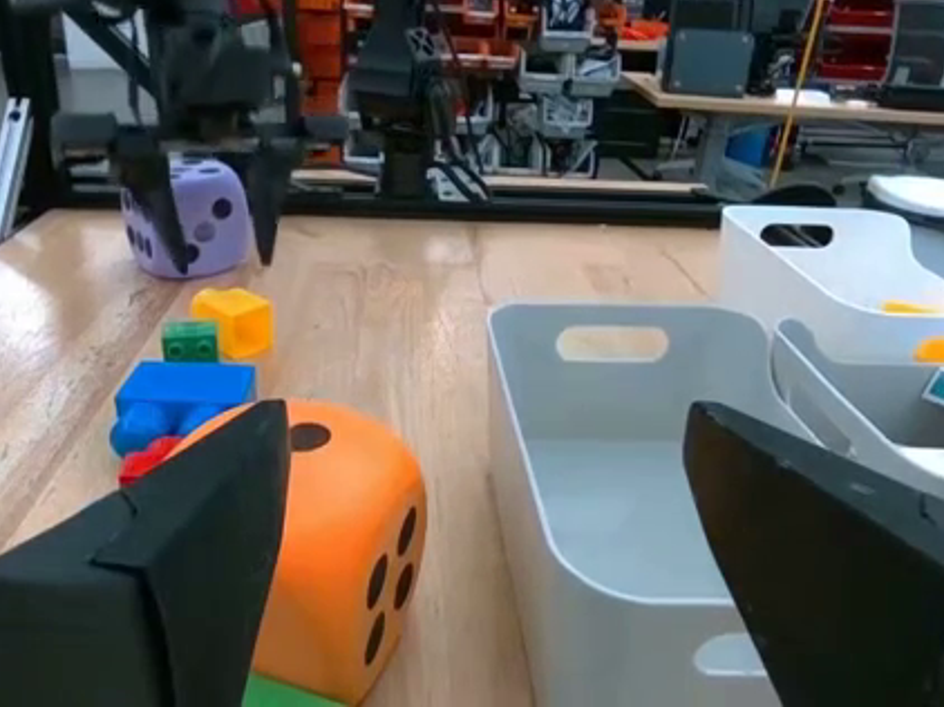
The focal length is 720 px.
In its own frame, the gripper should go toward the orange block at (354, 535) by thirty-two millimetres to the left and eighty-five millimetres down.
Only counting the approach direction, the orange block at (354, 535) is forward of the fingertip plane by eighty-four millimetres.
Along the gripper's pointing direction, the white bin at (795, 289) lies ahead of the fingertips by three hundred millimetres.
Laterally, the green block at (189, 336) lies away from the gripper tips by one hundred forty-seven millimetres to the left.
Lining my fingers up with the white bin at (795, 289) takes a sideways move of two hundred five millimetres to the right.
